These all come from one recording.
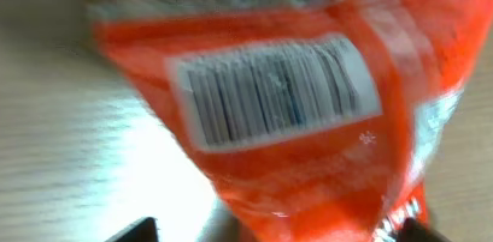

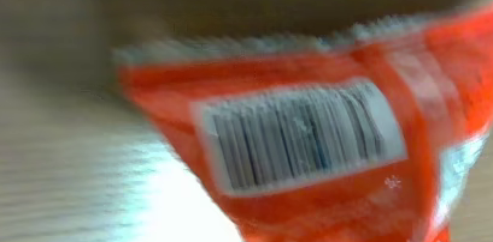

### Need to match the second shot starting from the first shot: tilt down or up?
up

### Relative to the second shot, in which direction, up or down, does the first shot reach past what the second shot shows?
down

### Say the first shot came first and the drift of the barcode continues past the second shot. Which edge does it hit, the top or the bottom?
the bottom

